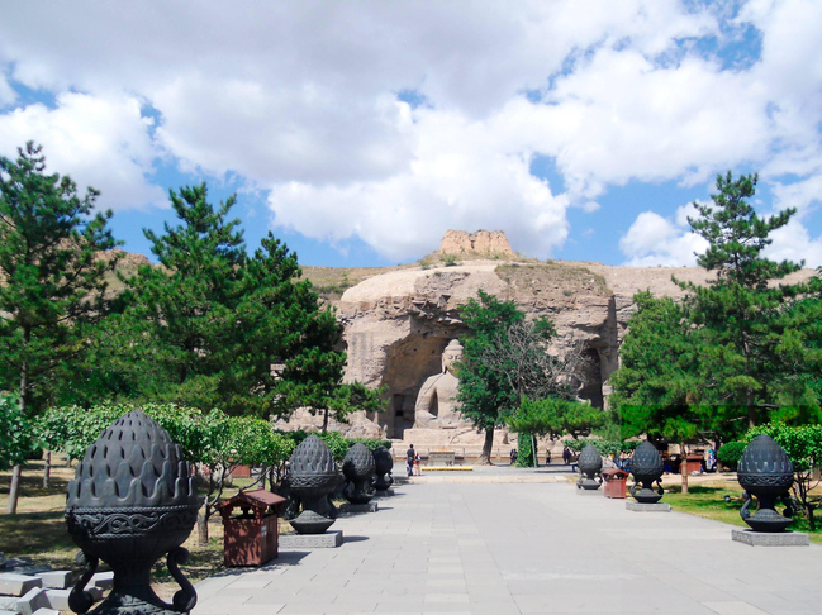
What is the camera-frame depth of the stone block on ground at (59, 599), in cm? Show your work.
Opposite edges: (43, 590), (71, 590)
True size parallel to the image plane ~ 25.8 cm
Size in pixels = 71 - 43 = 28 px
Focal length ~ 630 px
Distance = focal length * true size / size in pixels = 630 * 25.8 / 28 = 580.5 cm
